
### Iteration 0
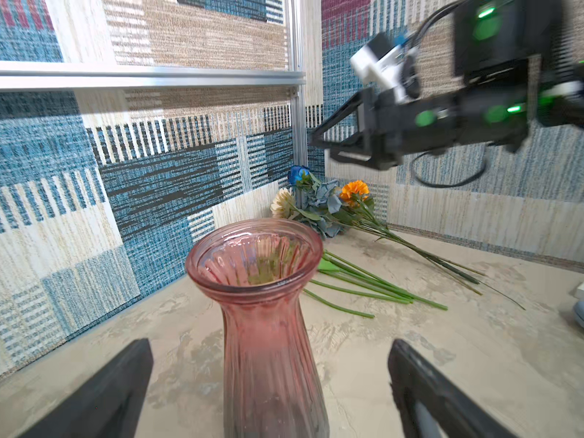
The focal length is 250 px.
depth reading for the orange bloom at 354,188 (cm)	61.9
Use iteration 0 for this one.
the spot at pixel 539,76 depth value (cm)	22.9
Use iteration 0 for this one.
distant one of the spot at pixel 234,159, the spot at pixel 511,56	spot at pixel 234,159

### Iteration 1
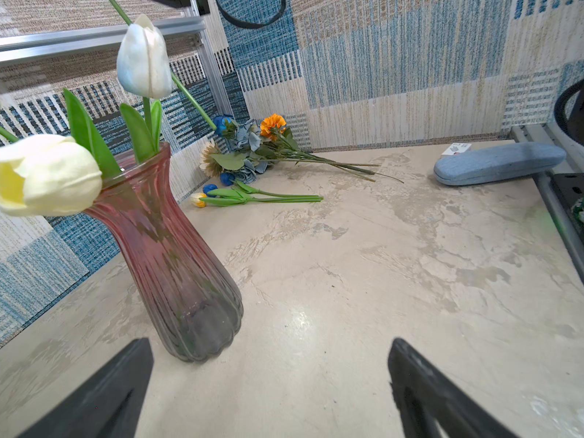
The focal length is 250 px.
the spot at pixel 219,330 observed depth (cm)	26.9
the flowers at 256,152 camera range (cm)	63.0
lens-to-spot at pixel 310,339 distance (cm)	27.6
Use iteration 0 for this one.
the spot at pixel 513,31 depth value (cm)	22.9

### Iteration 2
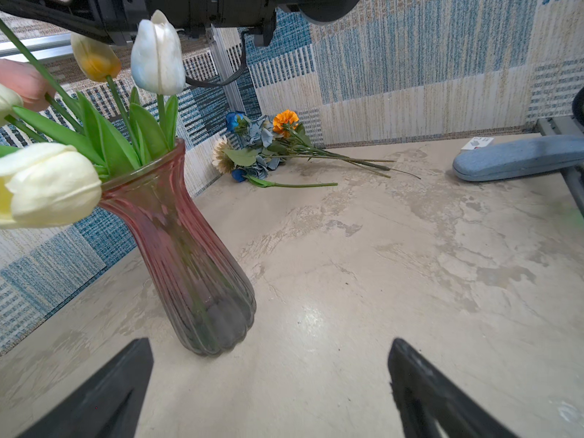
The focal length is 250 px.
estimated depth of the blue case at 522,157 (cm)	38.9
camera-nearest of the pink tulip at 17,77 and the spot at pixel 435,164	pink tulip at 17,77
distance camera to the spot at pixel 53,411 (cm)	5.6
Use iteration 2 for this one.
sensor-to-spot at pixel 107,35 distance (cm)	15.5
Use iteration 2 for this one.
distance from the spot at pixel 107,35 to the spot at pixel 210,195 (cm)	51.2

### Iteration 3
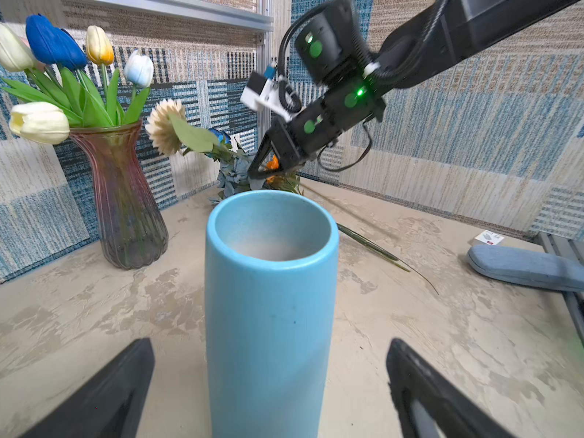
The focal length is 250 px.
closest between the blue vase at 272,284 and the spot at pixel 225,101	blue vase at 272,284
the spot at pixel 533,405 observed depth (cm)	28.7

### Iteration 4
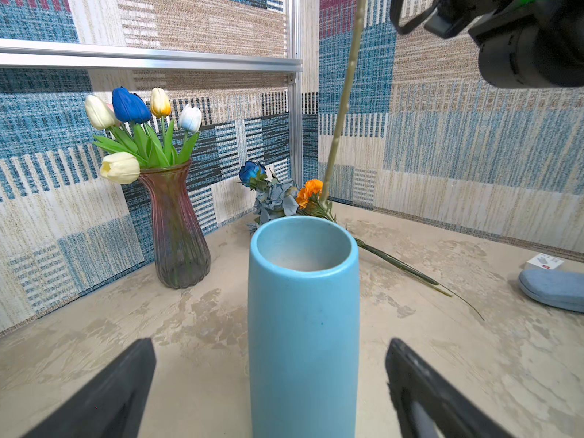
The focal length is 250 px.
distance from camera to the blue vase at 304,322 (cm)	14.1
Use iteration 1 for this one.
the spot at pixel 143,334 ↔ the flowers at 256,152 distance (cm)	45.1
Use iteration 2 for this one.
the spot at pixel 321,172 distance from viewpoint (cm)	59.3
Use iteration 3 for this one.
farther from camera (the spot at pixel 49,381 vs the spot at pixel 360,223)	spot at pixel 360,223
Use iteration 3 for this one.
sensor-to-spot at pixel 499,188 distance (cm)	58.4
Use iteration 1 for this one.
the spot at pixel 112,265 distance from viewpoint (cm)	48.0
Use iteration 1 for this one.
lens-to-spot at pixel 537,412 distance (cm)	20.2
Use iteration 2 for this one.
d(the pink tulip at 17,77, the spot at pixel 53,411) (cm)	23.5
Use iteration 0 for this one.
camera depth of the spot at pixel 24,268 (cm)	34.5
